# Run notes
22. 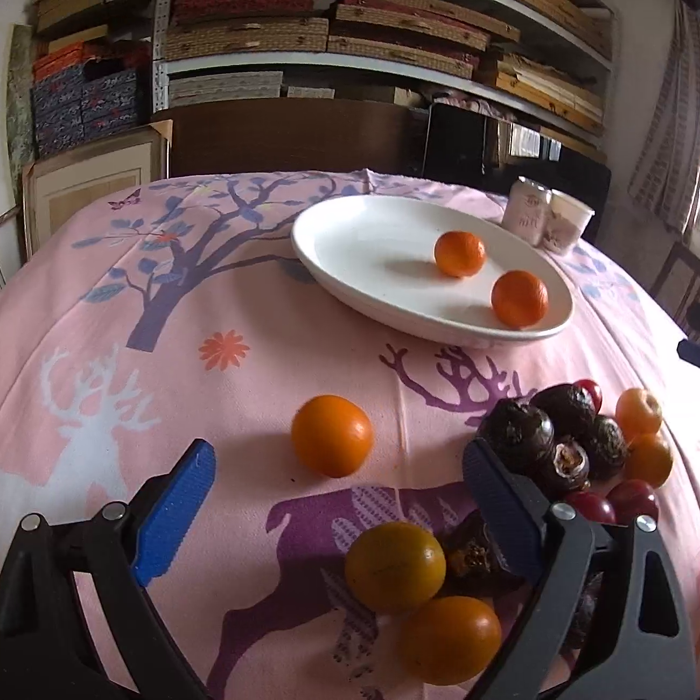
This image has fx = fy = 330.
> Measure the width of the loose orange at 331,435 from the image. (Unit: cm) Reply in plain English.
The real-world width of the loose orange at 331,435 is close to 3.6 centimeters.
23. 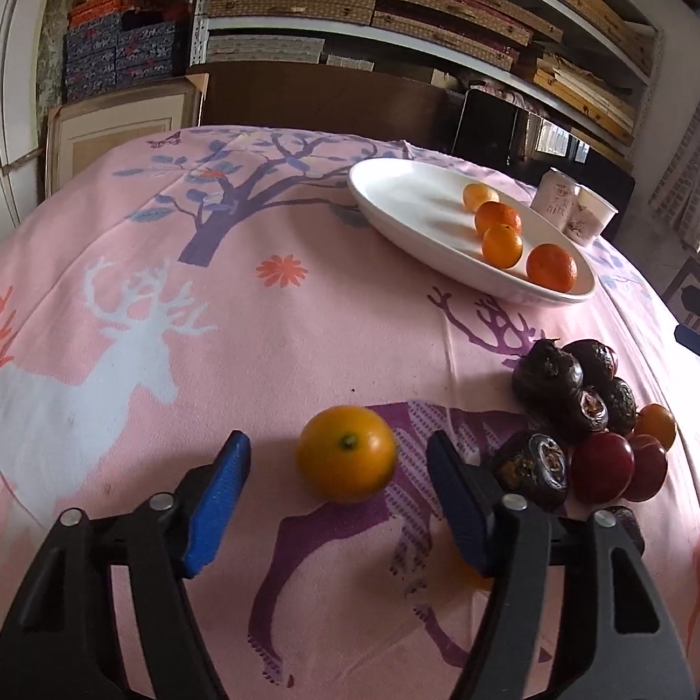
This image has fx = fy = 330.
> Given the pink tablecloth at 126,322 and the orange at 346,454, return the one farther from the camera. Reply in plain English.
Of the pink tablecloth at 126,322 and the orange at 346,454, the one with the larger depth is the pink tablecloth.
